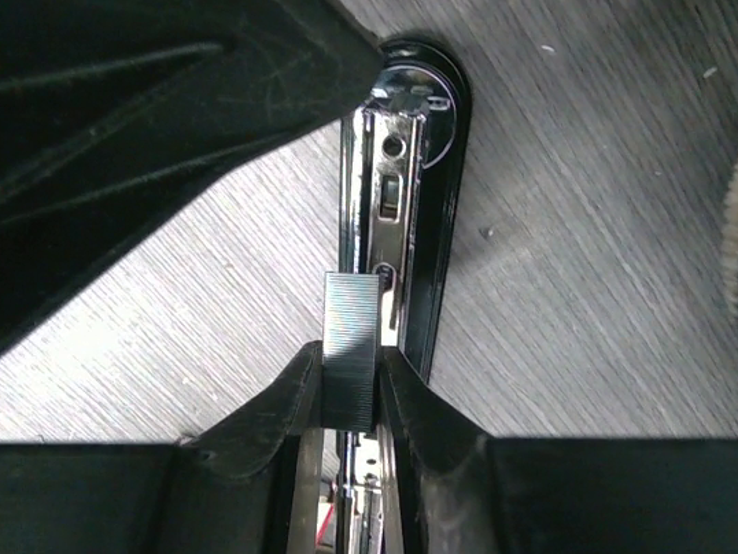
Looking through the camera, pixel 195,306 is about 197 millimetres away.
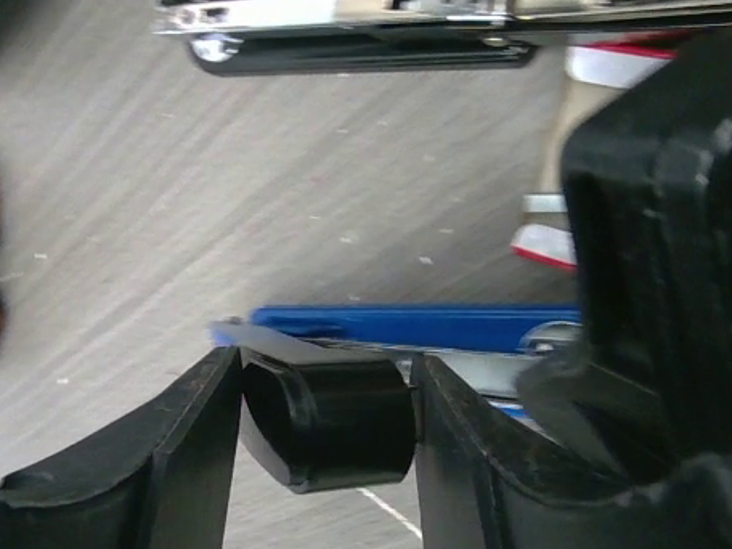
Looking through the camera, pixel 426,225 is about 232 millimetres away.
